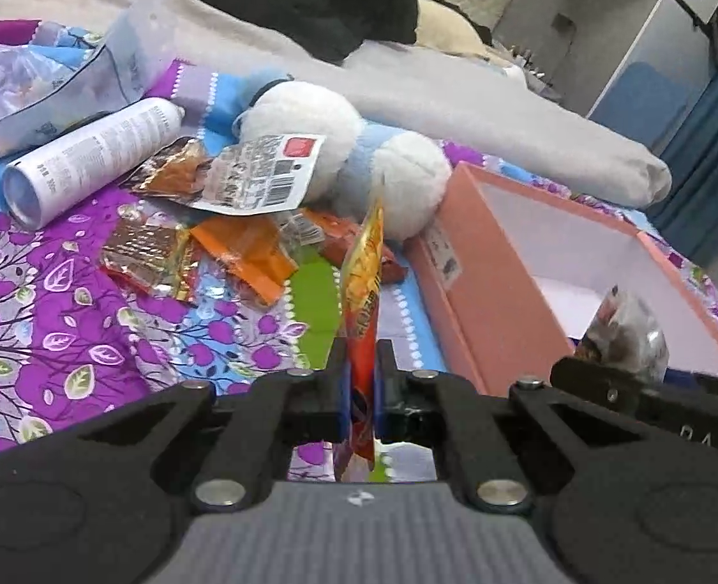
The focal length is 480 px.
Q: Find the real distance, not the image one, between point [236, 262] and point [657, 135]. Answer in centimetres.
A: 189 cm
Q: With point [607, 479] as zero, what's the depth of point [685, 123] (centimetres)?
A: 201 cm
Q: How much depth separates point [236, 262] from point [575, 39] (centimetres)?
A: 155 cm
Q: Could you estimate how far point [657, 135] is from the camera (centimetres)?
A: 160 cm
